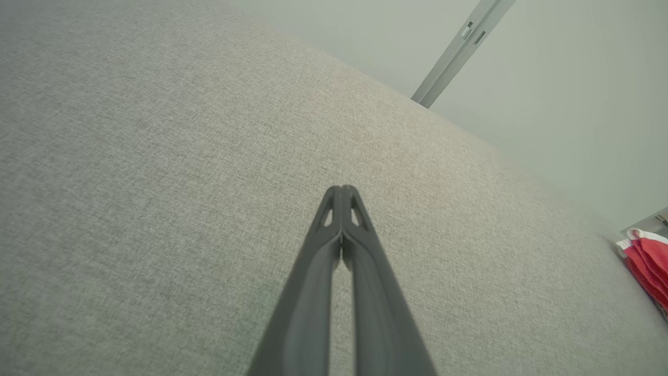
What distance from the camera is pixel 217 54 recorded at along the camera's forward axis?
0.24m

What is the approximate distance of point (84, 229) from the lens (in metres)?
0.12

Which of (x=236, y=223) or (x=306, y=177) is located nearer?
(x=236, y=223)

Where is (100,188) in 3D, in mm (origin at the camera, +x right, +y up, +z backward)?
(-123, -3, -129)

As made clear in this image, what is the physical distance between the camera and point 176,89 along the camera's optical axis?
0.19m

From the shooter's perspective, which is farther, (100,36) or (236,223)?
(100,36)

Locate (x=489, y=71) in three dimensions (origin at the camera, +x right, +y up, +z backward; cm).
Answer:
(41.4, 29.4, -66.7)

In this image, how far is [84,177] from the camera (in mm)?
128

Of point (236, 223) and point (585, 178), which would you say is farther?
point (585, 178)

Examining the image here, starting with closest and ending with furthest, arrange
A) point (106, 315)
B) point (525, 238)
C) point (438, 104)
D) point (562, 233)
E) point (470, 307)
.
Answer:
point (106, 315), point (470, 307), point (525, 238), point (562, 233), point (438, 104)

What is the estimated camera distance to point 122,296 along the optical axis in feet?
0.36

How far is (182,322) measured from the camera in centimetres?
11.5

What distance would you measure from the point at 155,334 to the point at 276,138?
0.14 m

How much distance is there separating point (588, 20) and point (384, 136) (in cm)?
67.6

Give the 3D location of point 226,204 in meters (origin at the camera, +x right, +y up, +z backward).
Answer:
(-0.065, -0.014, -0.153)

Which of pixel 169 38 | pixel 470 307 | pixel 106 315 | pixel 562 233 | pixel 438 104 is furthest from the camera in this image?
pixel 438 104

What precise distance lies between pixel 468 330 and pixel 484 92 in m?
0.72

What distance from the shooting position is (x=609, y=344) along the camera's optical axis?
0.739 feet

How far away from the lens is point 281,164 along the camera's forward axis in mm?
188

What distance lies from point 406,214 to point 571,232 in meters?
0.30

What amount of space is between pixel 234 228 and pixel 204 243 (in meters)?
0.02

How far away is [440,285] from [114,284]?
0.636 ft

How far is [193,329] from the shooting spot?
0.380 feet
